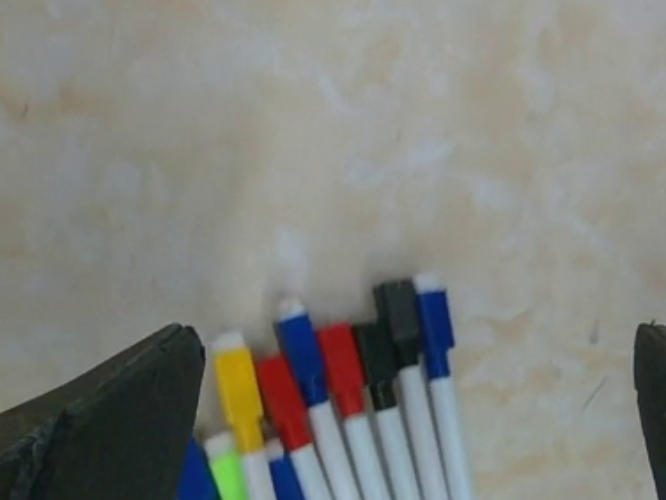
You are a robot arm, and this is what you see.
From where this photo was taken, how far away is the surface at (401,341)?
Answer:
28.4 cm.
How much distance lies between the surface at (356,167) and the surface at (473,312), point to point?
Answer:
7.5 cm.
Quick check: how far is the surface at (401,341) from the surface at (422,479)?
Answer:
5.4 cm.
